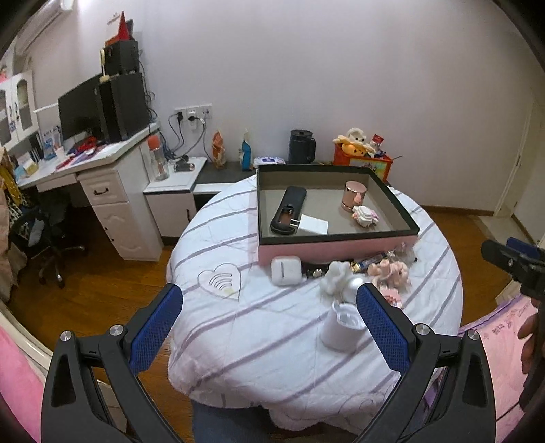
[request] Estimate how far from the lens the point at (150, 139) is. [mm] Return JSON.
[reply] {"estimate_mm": 905}
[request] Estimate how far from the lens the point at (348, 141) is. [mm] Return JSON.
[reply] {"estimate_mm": 1028}
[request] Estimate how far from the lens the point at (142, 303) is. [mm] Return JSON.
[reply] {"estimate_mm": 950}
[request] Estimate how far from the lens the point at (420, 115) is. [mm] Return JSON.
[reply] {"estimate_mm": 1084}
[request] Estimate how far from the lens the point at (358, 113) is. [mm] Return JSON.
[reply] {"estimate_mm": 1125}
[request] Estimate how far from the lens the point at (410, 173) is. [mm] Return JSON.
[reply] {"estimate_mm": 1393}
